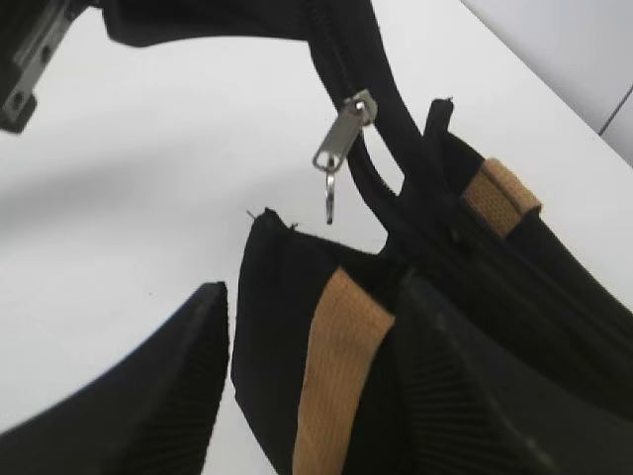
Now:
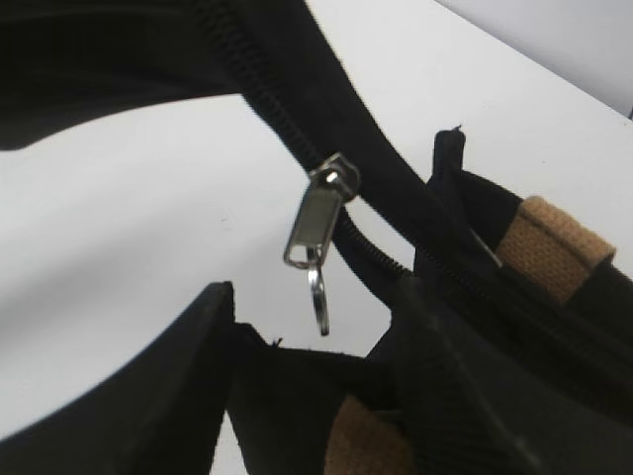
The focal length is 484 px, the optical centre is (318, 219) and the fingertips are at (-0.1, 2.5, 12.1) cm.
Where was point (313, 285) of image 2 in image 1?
[329, 186]
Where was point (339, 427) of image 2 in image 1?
[330, 287]
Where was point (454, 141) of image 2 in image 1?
[445, 108]
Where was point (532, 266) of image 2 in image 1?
[483, 211]
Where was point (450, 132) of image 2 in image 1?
[443, 100]
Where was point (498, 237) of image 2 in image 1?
[463, 187]
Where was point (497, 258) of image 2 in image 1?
[460, 201]
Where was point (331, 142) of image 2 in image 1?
[362, 83]
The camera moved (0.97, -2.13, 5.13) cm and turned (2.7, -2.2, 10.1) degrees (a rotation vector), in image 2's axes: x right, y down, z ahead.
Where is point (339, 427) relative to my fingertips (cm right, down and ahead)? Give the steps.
In image 1: (330, 287)
Lens distortion: small
Corrected for the turn = (330, 287) rotated by (-2.7, 2.2, -10.1) degrees = (363, 306)
Disparity in y = 306 - 427 = -121 px
Pixels from centre = 306 - 219 = 87 px
Depth = (focal length * move down - pixels from centre * move ahead) / disparity = (484 * (-2.13) - 87 * 5.13) / (-121) = (-1030.92 - 446.31) / (-121) = -1477.23 / (-121) = 12.2 cm
Right of the camera = (x - centre x) * depth / focal length = (339 - 318) * 12.2 / 484 = 0.5 cm
Down from the camera = (y - centre y) * depth / focal length = (427 - 219) * 12.2 / 484 = 5.2 cm
From the fingertips = (right, down, depth) - fingertips = (0.5, 5.2, 12.2) - (-0.1, 2.5, 12.1) = (0.6, 2.7, 0.1) cm
If I closed now, would that point be between the fingertips? no
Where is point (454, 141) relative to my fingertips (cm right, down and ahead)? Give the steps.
In image 1: (445, 108)
Lens distortion: small
Corrected for the turn = (445, 108) rotated by (-2.7, 2.2, -10.1) degrees = (444, 109)
Disparity in y = 109 - 141 = -32 px
Pixels from centre = 109 - 219 = -110 px
Depth = (focal length * move down - pixels from centre * move ahead) / disparity = (484 * (-2.13) - (-110) * 5.13) / (-32) = (-1030.92 - (-564.3)) / (-32) = -466.62 / (-32) = 14.6 cm
Right of the camera = (x - centre x) * depth / focal length = (454 - 318) * 14.6 / 484 = 4.1 cm
Down from the camera = (y - centre y) * depth / focal length = (141 - 219) * 14.6 / 484 = -2.4 cm
From the fingertips = (right, down, depth) - fingertips = (4.1, -2.4, 14.6) - (-0.1, 2.5, 12.1) = (4.2, -4.9, 2.5) cm
If I closed now, would that point be between the fingertips? no
